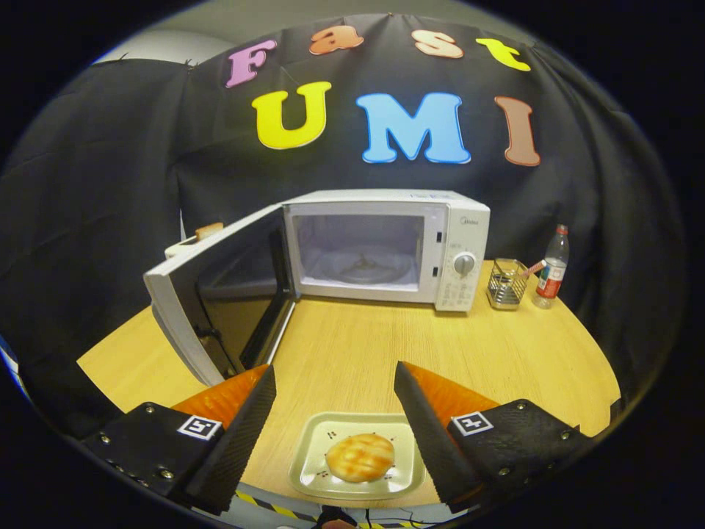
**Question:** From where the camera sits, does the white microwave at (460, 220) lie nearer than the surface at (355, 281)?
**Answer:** yes

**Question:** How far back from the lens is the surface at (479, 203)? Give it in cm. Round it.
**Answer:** 40 centimetres

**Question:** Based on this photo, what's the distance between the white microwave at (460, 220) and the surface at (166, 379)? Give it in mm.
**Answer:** 612 millimetres

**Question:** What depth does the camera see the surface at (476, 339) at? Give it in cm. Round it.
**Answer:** 38 centimetres

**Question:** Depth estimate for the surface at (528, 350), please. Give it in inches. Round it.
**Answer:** 13 inches

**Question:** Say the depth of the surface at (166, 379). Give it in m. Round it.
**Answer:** 0.28 metres

